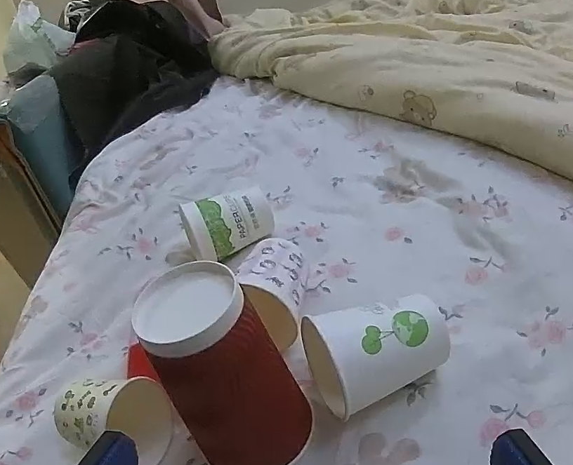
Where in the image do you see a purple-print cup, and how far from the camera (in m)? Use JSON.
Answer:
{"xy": [270, 284], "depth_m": 0.304}

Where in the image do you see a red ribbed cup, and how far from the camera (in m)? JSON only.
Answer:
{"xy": [236, 385], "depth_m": 0.209}

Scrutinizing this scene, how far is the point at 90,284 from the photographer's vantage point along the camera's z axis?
44.3 centimetres

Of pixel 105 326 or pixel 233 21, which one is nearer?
pixel 105 326

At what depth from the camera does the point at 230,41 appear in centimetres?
98.8

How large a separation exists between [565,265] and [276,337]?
0.812 feet

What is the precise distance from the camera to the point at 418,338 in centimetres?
24.9

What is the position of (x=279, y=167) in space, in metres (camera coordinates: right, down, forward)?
(-0.010, -0.086, 0.565)

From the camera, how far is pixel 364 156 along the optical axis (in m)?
0.54

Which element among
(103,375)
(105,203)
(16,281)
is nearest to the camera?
(103,375)

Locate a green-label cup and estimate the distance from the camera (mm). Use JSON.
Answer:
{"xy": [226, 226], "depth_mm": 414}

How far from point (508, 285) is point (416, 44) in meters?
0.44

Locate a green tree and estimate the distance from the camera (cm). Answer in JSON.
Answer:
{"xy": [372, 345], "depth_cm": 24.0}

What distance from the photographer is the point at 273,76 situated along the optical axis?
846 mm

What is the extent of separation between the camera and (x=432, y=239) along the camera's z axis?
390 millimetres

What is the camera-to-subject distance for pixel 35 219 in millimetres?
659

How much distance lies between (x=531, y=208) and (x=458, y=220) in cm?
7.5

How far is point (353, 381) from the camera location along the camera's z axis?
0.23m

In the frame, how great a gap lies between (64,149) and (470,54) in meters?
0.66

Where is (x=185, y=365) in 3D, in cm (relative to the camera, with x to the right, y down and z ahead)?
(-5.0, 6.3, 19.7)

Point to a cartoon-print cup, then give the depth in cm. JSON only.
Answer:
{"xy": [106, 414], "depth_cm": 23.9}

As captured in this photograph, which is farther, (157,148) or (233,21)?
(233,21)
